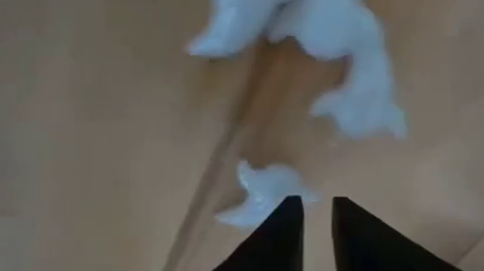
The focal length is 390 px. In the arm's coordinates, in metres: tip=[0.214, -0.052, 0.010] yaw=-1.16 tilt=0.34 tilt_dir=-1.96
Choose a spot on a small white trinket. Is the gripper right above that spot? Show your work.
Small white trinket: at (261, 190)
Going straight down, the gripper lands at: (303, 170)
Offset right in the image ≈ -0.015 m
Offset up in the image ≈ -0.002 m
Image right, in the arm's axes = (cos(yaw), sin(yaw)) = (cos(-1.16), sin(-1.16)) = (0.399, -0.917)
Image up, in the arm's axes = (-sin(yaw), cos(yaw)) = (0.917, 0.399)
Move = offset right · image right + offset up · image up = -0.015 · (0.399, -0.917) + (-0.002) · (0.917, 0.399) = (-0.008, 0.013) m
Goal = tip + move = (0.214, -0.052) + (-0.008, 0.013) = (0.206, -0.039) m
Distance to move = √((-0.008)² + 0.013²) = 0.015 m
Lined up (within 0.02 m)? 0.015 < 0.02, so yes
